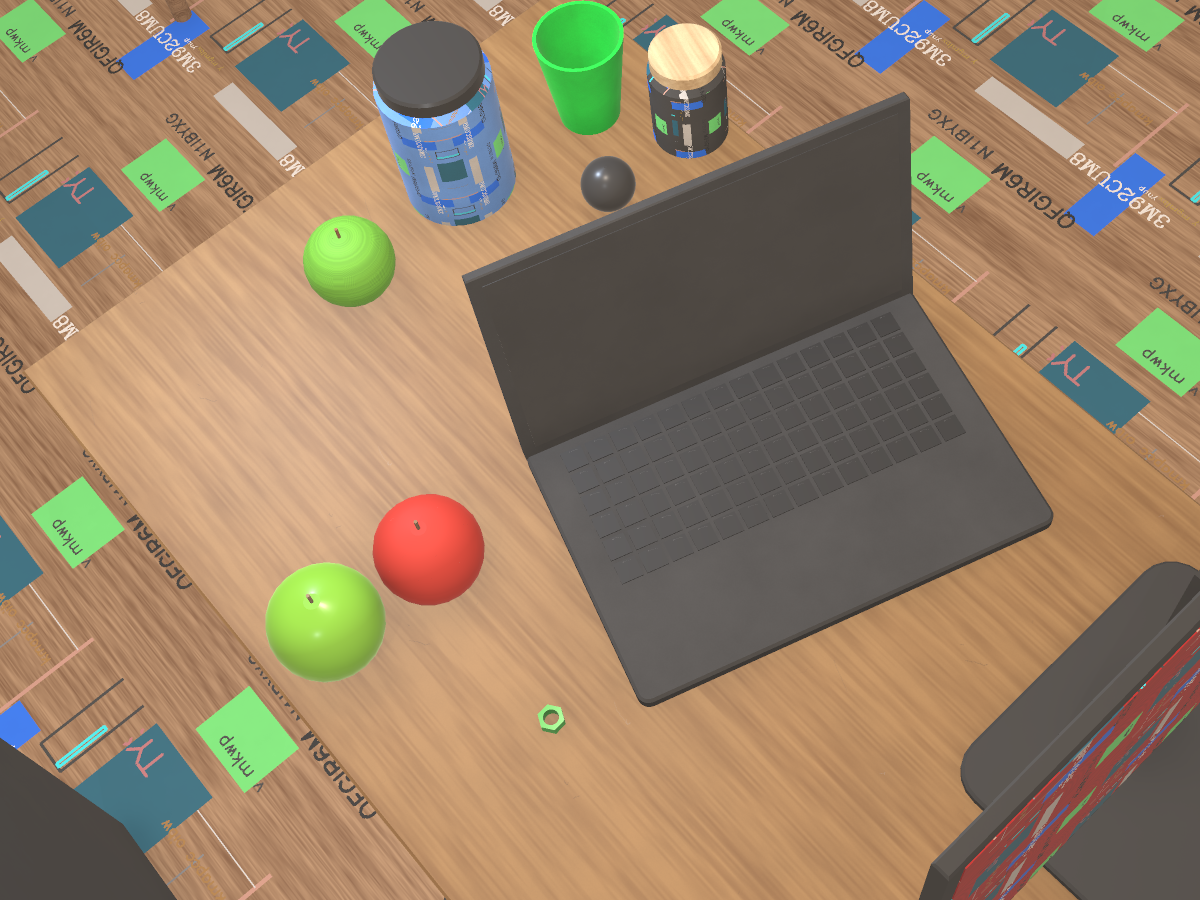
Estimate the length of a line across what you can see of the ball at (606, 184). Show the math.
True span ≈ 4.2 cm
Opposite edges: (580, 184), (635, 184)
Span in pixels = 635 - 580 = 55 px
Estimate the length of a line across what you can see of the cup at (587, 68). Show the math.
True span ≈ 6.1 cm
Opposite edges: (541, 68), (621, 68)
Span in pixels = 621 - 541 = 80 px
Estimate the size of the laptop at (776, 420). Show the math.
True span ≈ 30.7 cm
Opposite edges: (678, 185), (856, 613)
Span in pixels = sqrt((856 - 678)^2 + (613 - 185)^2) = 464 px
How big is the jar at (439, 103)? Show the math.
True span ≈ 15.9 cm
Opposite edges: (413, 24), (478, 220)
Span in pixels = sqrt((478 - 413)^2 + (220 - 24)^2) = 206 px
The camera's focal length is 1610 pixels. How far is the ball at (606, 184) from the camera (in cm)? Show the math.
Depth = focal length * true span / span in pixels = 1610 * 4.2 / 55 = 122.9 cm
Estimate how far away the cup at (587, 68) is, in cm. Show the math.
Depth = focal length * true span / span in pixels = 1610 * 6.1 / 80 = 122.8 cm
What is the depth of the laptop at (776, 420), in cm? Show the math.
Depth = focal length * true span / span in pixels = 1610 * 30.7 / 464 = 106.5 cm
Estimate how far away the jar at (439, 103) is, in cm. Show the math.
Depth = focal length * true span / span in pixels = 1610 * 15.9 / 206 = 124.3 cm
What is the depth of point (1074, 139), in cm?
218.8
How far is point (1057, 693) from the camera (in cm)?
103.5
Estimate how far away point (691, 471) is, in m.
1.132
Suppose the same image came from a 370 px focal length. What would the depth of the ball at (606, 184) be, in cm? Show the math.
Depth = focal length * true span / span in pixels = 370 * 4.2 / 55 = 28.3 cm
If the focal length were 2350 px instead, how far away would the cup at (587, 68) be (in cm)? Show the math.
Depth = focal length * true span / span in pixels = 2350 * 6.1 / 80 = 179.2 cm
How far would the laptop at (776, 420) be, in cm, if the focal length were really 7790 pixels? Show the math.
Depth = focal length * true span / span in pixels = 7790 * 30.7 / 464 = 515.4 cm
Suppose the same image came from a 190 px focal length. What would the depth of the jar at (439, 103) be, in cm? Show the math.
Depth = focal length * true span / span in pixels = 190 * 15.9 / 206 = 14.7 cm
